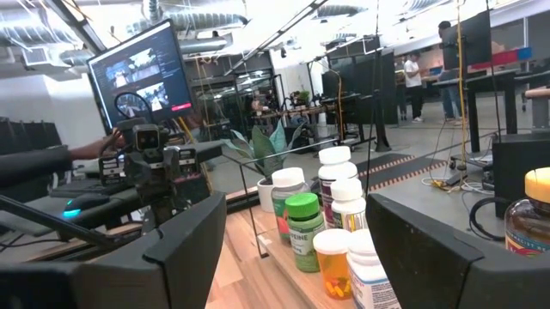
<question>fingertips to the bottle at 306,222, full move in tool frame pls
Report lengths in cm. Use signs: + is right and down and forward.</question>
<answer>3.1, 14.7, 20.5</answer>
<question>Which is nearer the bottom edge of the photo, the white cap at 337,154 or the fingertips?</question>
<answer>the fingertips</answer>
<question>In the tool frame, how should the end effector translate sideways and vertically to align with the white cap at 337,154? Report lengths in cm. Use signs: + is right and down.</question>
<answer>9.2, 10.0</answer>
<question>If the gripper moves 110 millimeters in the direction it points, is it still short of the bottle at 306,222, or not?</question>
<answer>yes</answer>
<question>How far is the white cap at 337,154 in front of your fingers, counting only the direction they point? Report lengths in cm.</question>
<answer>32.5</answer>
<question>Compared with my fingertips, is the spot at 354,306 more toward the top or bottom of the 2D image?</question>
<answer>bottom</answer>
